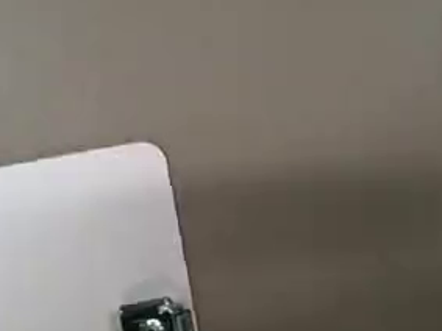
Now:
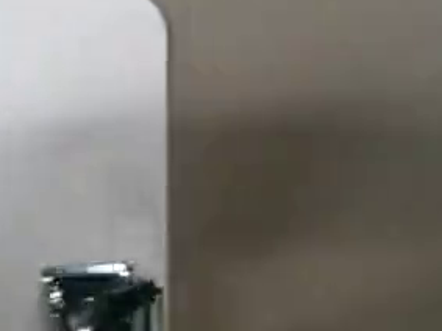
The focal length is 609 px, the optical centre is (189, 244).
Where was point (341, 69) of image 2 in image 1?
[316, 191]
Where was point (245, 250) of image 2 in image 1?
[252, 293]
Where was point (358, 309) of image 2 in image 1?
out of view
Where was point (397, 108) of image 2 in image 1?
[347, 215]
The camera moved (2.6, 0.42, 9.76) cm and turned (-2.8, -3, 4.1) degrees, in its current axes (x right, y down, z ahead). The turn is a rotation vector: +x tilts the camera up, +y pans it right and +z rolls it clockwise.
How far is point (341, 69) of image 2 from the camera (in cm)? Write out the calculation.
In image 1: (316, 191)
Lens distortion: small
Without the rotation = (316, 191) rotated by (2.8, 3, -4.1) degrees = (345, 150)
Parallax in y = 150 - 69 = 81 px
Pixels from centre = 150 - 244 = -94 px
Depth = (focal length × move down - pixels from centre × move ahead) / parallax = (609 × 0.42 - (-94) × 9.76) / 81 = (255.78 - (-917.44)) / 81 = 1173.22 / 81 = 14.5 cm
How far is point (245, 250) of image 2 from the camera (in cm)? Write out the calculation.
In image 1: (252, 293)
Lens distortion: small
Without the rotation = (252, 293) rotated by (2.8, 3, -4.1) degrees = (287, 258)
Parallax in x = 287 - 245 = 42 px
Pixels from centre = 287 - 189 = 98 px
Depth = (focal length × move right - pixels from centre × move ahead) / parallax = (609 × 2.6 - 98 × 9.76) / 42 = (1583.4 - 956.48) / 42 = 626.92 / 42 = 14.9 cm
